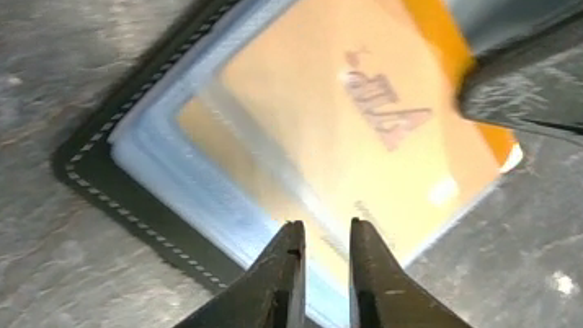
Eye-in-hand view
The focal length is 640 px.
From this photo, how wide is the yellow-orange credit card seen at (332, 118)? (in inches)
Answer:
2.6
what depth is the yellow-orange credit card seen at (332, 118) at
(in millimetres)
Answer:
157
